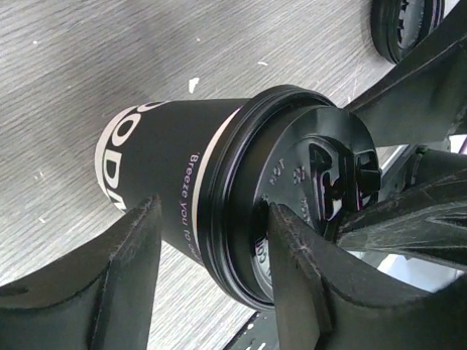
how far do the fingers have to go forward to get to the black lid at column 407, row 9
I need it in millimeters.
About 281 mm

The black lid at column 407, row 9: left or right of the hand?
Right

